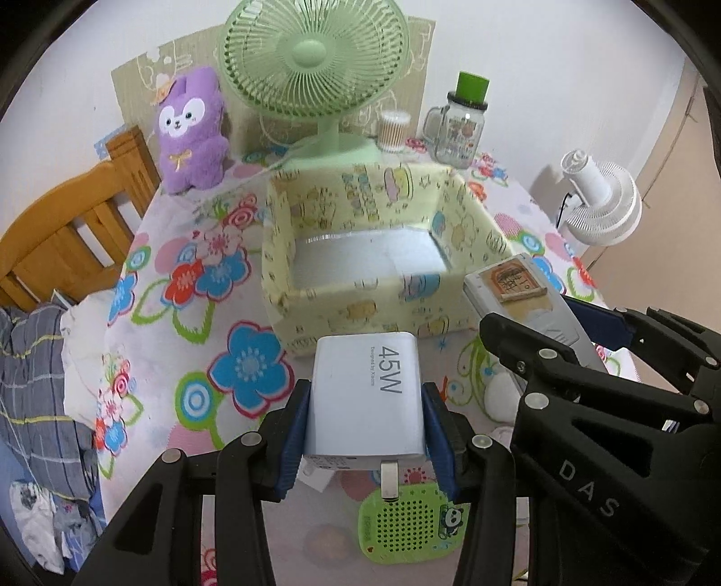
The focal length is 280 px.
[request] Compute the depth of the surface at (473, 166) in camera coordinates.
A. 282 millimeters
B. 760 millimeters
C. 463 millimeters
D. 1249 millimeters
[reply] C. 463 millimeters
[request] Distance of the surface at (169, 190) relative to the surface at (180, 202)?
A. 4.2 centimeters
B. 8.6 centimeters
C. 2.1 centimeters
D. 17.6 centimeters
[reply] A. 4.2 centimeters
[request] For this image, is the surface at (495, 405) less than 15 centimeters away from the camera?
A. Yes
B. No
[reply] B. No
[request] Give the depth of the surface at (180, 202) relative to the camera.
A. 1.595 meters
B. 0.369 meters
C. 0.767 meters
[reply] B. 0.369 meters
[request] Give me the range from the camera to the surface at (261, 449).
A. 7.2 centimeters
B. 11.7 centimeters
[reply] A. 7.2 centimeters
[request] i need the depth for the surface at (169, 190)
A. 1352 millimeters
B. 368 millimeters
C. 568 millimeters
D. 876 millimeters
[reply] B. 368 millimeters
